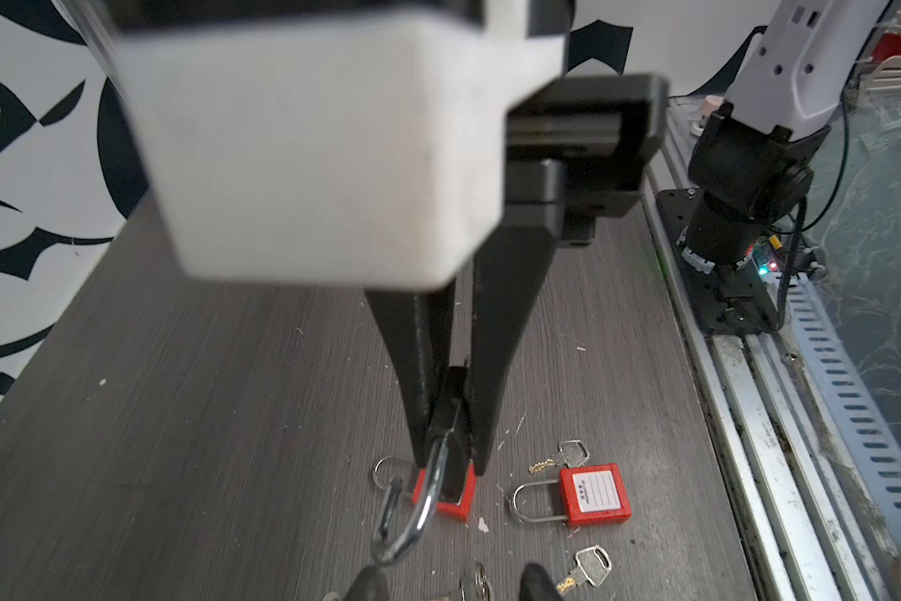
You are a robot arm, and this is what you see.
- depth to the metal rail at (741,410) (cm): 36.3
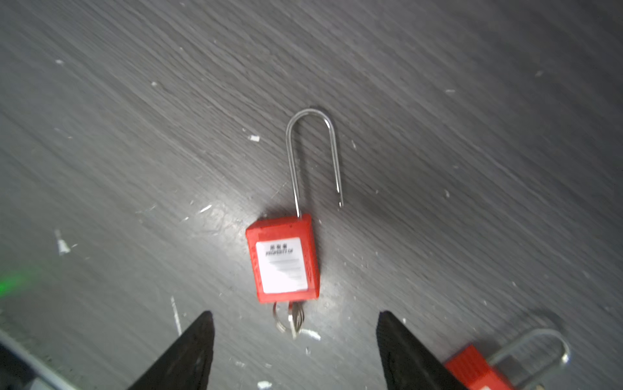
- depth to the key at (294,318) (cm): 14.7
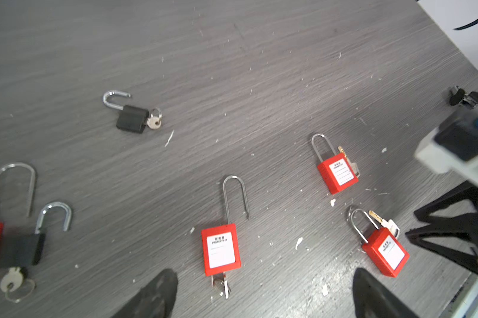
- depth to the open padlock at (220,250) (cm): 21.9
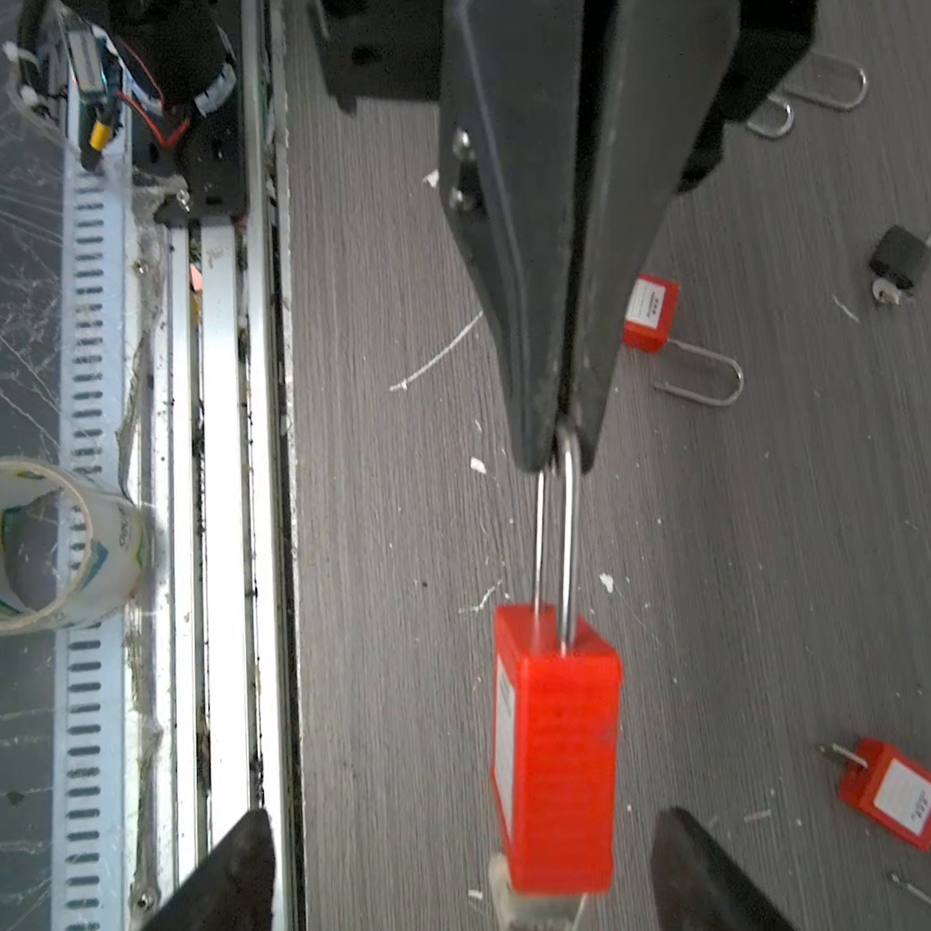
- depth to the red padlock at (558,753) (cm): 10.8
